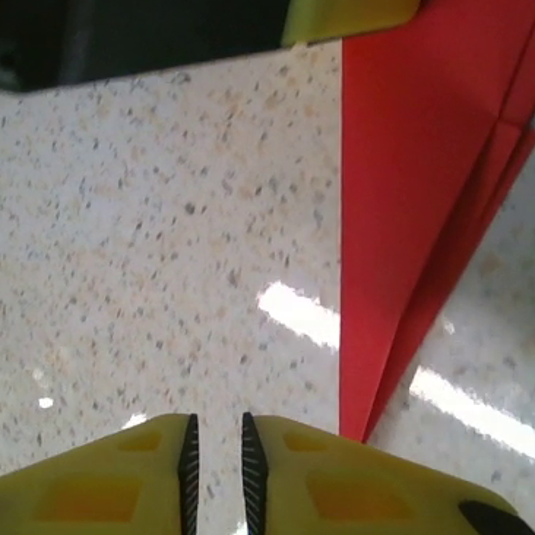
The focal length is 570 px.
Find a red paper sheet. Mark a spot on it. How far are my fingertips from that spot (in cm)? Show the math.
Where the fingertips would meet: at (221, 442), depth ≈ 9.3 cm
Red paper sheet: at (442, 91), depth ≈ 11.4 cm
Ahead = object depth - fingertip depth = 11.4 - 9.3 = 2.1 cm
Right of the fingertips ≈ 4.4 cm
Down from the fingertips ≈ -6.2 cm
Straight-line distance = √(ahead² + right² + down²) = √(2.1² + 4.4² + (-6.2)²) = 7.9 cm
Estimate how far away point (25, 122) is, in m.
0.216
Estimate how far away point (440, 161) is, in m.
0.116
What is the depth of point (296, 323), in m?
0.146
